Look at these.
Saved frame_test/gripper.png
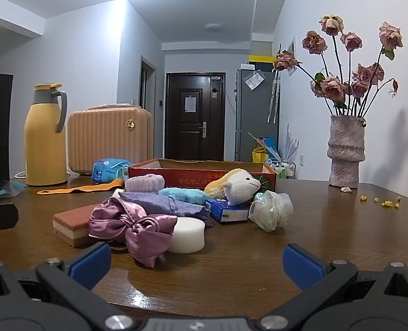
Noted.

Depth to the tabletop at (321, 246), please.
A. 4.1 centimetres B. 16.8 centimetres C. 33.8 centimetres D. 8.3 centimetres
C.
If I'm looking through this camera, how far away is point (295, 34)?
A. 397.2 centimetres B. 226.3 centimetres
B.
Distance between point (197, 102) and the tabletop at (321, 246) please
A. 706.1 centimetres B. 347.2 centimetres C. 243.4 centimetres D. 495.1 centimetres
D.
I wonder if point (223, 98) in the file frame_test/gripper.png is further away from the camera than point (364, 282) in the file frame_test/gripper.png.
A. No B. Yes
B.
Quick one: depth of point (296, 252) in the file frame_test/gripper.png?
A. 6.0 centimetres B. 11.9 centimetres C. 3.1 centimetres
B.
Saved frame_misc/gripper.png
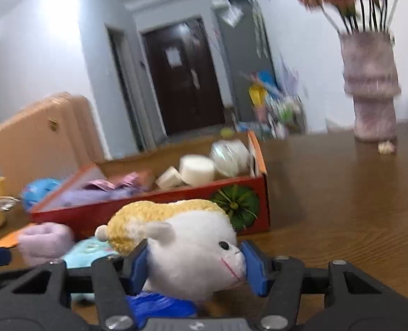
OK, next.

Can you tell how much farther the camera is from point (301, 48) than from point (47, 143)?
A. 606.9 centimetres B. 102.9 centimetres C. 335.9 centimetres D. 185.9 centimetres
B.
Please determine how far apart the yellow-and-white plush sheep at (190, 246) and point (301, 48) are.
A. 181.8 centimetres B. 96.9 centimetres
A.
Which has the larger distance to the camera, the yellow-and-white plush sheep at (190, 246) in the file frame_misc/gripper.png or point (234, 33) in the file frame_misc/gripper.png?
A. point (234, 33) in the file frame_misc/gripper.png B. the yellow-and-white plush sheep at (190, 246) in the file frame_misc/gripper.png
A.
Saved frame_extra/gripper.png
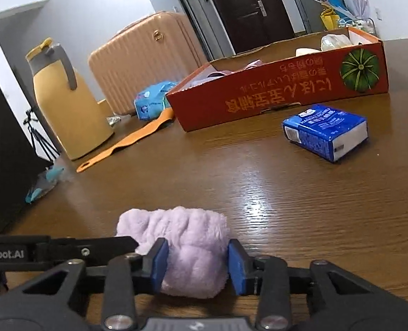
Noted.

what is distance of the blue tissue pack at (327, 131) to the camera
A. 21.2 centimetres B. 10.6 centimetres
A.
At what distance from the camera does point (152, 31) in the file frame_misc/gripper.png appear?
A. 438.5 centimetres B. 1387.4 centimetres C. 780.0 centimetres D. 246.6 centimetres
A.
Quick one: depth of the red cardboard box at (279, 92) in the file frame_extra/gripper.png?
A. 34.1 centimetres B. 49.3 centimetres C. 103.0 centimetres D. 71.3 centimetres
A.
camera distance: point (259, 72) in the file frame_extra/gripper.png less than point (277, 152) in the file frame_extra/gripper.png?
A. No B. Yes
A.
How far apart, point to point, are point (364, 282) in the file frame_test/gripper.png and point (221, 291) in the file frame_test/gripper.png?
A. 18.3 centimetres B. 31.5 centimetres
A.
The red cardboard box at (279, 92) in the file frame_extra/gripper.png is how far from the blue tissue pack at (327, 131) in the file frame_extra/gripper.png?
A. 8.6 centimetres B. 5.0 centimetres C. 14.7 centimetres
C.
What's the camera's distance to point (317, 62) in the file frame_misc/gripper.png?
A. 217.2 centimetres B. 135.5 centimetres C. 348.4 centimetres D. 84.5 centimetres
B.
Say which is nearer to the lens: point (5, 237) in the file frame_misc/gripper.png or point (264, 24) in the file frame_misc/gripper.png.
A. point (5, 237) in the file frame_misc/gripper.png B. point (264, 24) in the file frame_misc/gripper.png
A.
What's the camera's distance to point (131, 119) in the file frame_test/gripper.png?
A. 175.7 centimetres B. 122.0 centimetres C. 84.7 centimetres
C.
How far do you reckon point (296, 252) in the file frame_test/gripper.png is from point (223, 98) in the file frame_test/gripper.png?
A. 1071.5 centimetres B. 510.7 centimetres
B.
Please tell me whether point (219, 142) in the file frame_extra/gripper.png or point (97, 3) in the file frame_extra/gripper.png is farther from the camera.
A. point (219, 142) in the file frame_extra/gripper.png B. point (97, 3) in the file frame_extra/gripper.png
B.
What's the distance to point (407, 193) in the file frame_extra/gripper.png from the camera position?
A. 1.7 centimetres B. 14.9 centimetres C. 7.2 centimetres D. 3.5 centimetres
B.
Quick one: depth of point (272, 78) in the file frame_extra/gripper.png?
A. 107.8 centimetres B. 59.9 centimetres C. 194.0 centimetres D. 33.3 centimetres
D.
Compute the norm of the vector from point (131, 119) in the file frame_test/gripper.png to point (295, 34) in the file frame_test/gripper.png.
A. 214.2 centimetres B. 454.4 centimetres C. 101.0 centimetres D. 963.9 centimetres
A.
